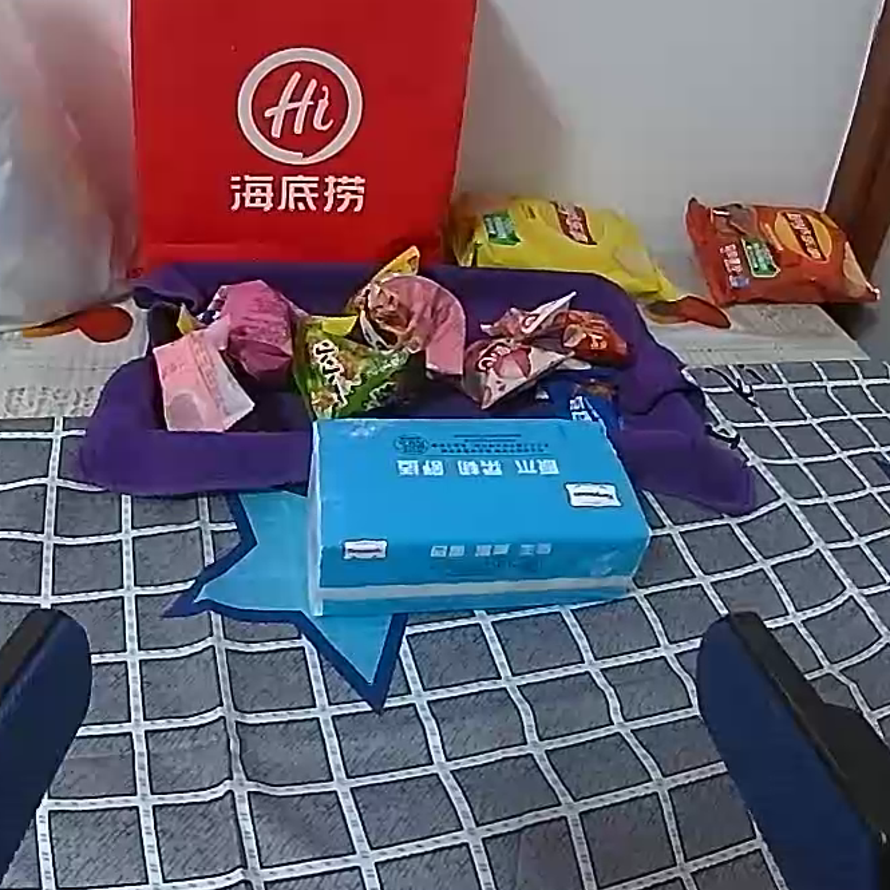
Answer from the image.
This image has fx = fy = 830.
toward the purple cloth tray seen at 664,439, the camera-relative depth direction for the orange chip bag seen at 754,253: closer
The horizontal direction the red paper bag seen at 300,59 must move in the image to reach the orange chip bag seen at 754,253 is right.
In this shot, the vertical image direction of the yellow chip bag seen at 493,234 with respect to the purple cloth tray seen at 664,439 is up.
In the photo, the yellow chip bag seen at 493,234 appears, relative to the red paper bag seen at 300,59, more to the right.
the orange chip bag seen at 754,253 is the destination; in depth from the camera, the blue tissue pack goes farther
